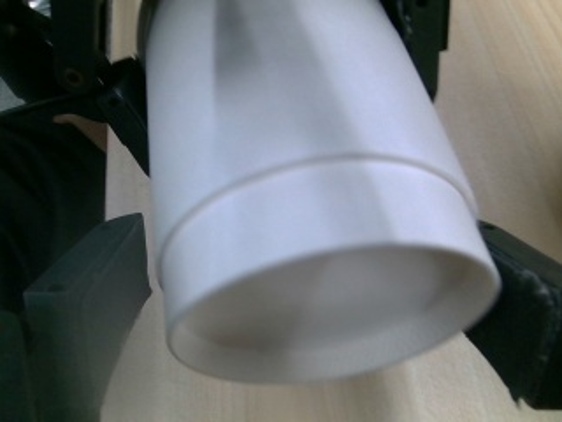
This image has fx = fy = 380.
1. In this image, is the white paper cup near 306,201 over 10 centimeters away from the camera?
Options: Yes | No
No
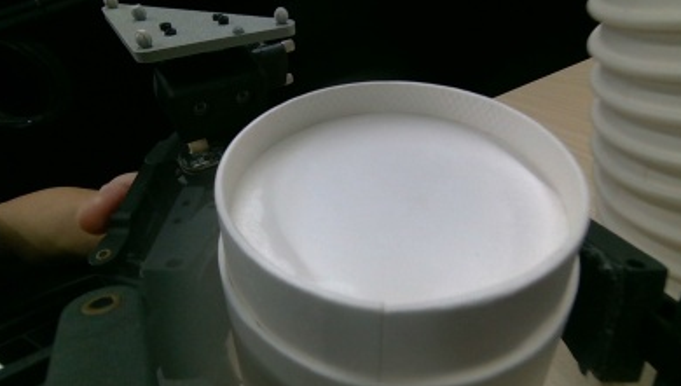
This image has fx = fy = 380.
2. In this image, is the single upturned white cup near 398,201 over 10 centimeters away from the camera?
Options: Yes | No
No
